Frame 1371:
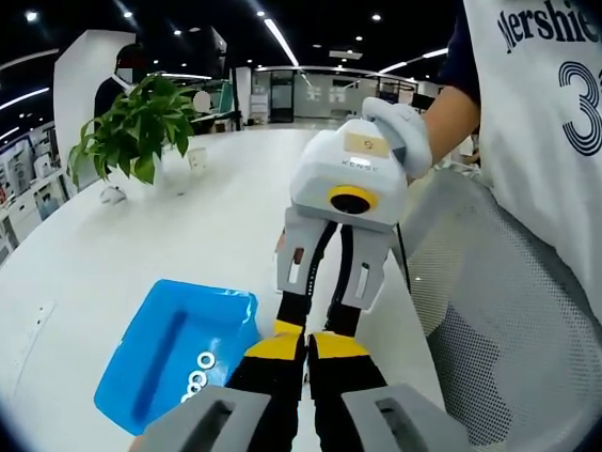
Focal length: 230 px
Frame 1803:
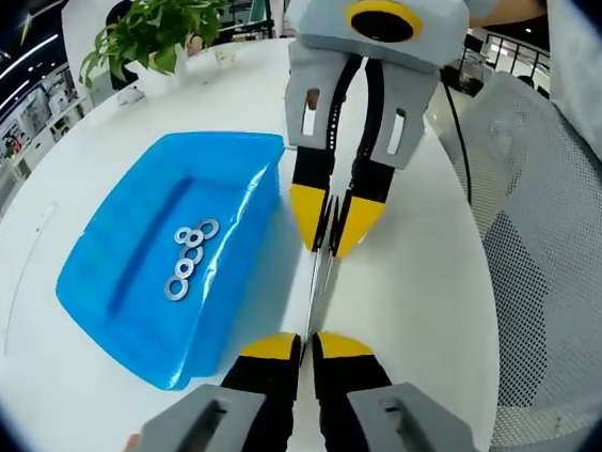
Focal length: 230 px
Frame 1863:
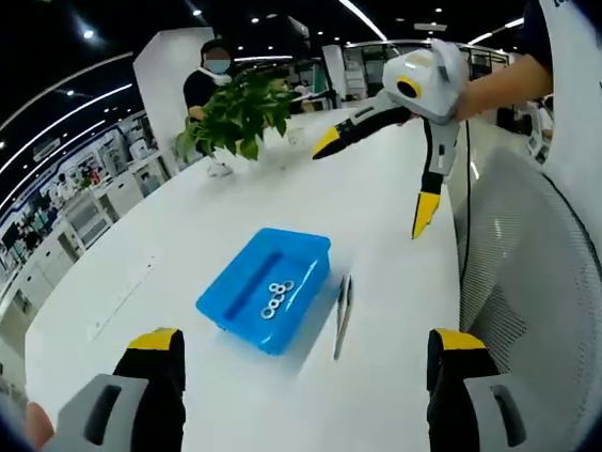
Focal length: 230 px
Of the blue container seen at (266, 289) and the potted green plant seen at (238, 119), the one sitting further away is the potted green plant.
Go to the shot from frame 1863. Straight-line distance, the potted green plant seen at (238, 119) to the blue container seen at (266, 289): 0.4 m.
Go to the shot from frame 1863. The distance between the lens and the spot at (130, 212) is 0.8 m.
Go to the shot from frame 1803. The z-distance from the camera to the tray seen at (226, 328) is 0.1 m.
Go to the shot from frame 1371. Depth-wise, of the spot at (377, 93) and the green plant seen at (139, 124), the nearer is the green plant seen at (139, 124).
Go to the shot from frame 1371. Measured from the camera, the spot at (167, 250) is 0.3 m away.
